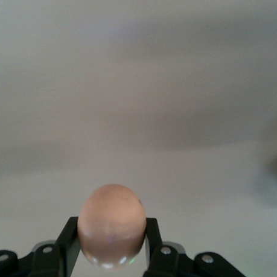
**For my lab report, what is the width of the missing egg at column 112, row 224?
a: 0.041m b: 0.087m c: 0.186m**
a

